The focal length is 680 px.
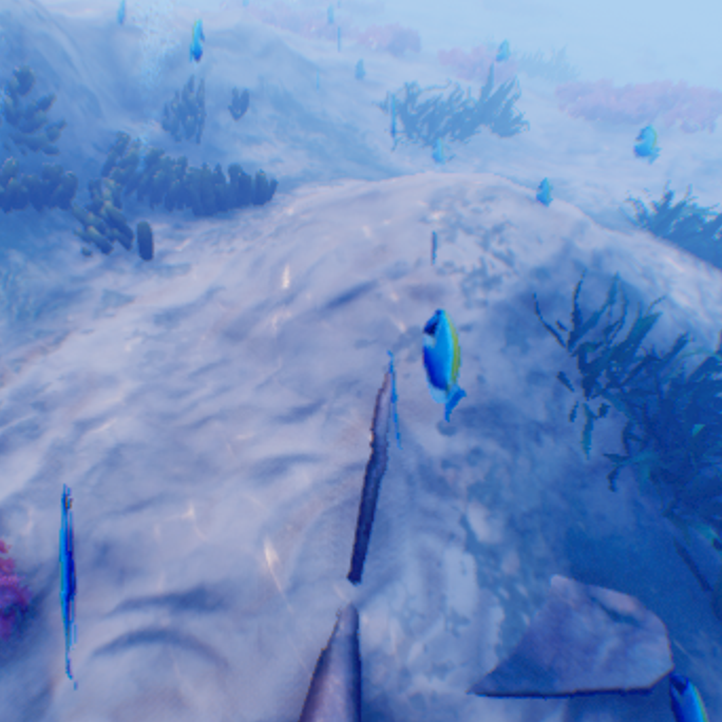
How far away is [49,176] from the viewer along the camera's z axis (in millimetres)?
9170

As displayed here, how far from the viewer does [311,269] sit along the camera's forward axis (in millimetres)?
7973

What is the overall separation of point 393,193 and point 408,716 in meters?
6.22

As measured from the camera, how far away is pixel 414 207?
8.53 meters

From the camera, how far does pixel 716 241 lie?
454 inches

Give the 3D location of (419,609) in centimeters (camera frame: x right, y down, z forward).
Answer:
(46, 208, 556)

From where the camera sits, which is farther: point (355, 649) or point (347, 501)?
point (347, 501)

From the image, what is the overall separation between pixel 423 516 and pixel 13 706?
3.70m

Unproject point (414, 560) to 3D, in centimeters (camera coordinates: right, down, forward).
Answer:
(44, 174, 579)

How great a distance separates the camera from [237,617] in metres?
5.19

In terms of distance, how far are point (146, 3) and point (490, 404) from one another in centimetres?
2261

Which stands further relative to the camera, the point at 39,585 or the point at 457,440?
the point at 457,440

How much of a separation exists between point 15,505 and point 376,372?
367 centimetres

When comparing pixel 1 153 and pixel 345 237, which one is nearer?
pixel 345 237

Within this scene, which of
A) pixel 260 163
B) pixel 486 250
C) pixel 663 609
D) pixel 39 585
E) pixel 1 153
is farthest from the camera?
pixel 260 163

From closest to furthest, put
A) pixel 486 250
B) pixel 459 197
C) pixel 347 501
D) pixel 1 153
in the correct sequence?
pixel 347 501
pixel 486 250
pixel 459 197
pixel 1 153

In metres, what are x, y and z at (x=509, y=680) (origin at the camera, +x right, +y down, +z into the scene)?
(1.17, 2.59, 5.43)

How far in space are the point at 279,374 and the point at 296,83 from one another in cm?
1029

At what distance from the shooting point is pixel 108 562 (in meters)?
5.32

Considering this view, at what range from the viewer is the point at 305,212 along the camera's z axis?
9.18 meters

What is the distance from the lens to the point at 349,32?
2521 centimetres

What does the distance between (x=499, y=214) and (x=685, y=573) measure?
14.4ft

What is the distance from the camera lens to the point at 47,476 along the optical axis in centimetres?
581
